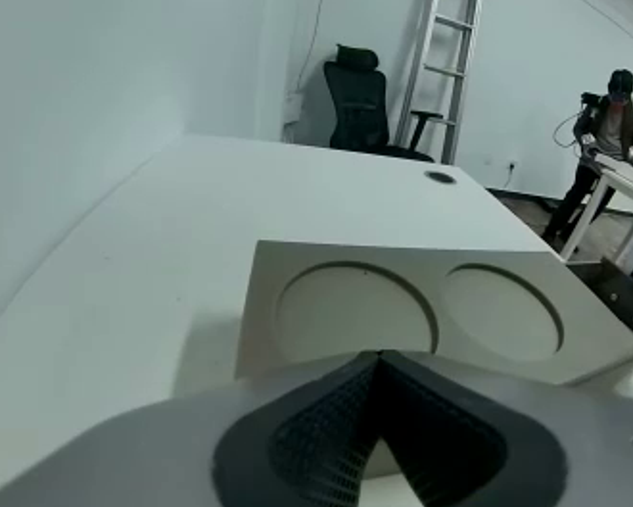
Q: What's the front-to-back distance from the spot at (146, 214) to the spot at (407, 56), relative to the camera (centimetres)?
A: About 145 centimeters
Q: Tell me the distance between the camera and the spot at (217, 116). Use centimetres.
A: About 75 centimeters
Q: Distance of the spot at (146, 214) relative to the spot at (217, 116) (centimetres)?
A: About 56 centimeters
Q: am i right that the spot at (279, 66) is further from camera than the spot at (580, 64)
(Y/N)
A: N
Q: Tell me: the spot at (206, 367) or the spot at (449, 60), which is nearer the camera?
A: The spot at (206, 367)
